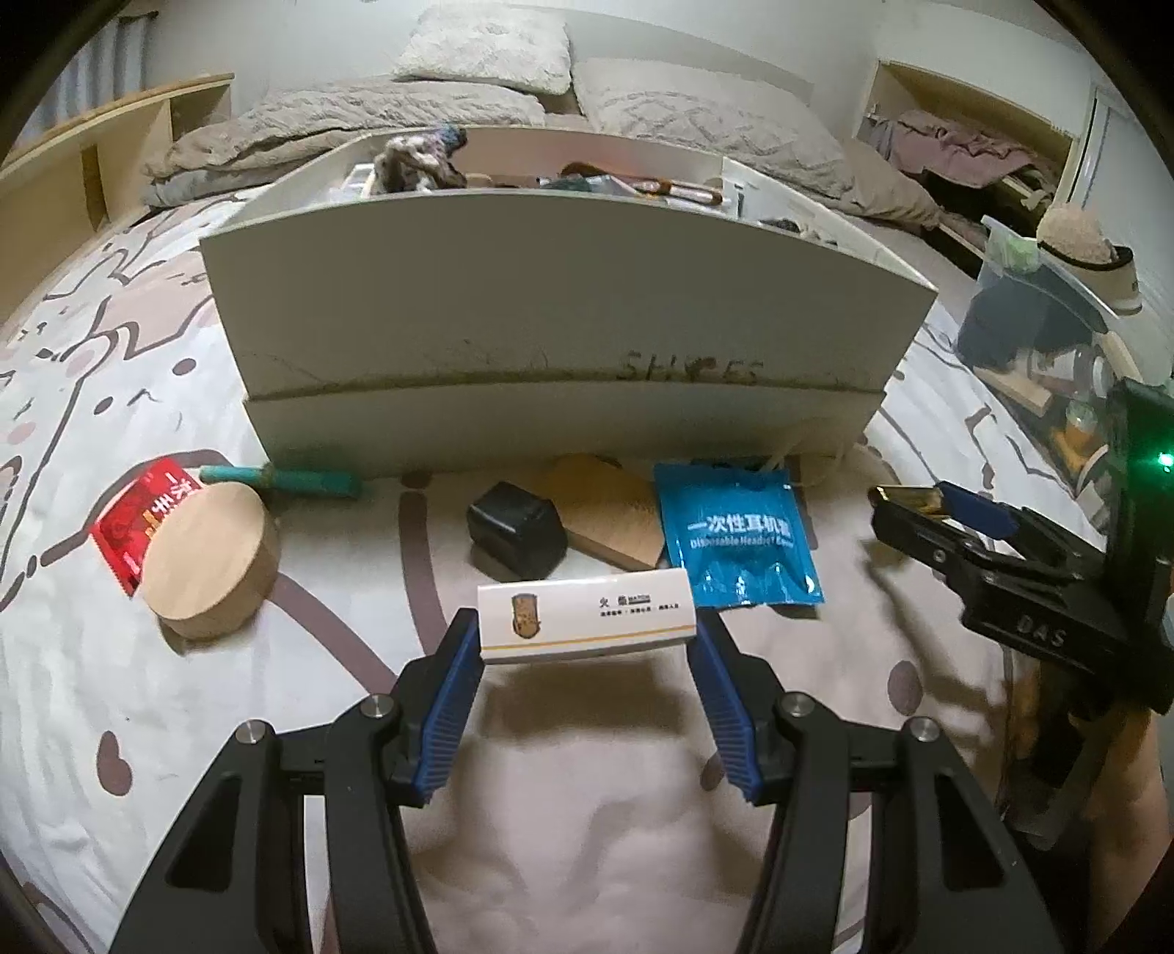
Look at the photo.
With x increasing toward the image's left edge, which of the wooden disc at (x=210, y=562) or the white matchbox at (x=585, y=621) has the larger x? The wooden disc
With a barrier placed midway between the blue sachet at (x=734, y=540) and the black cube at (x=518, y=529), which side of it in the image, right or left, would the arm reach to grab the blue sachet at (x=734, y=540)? Right
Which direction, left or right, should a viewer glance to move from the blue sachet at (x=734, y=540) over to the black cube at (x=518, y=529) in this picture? Left
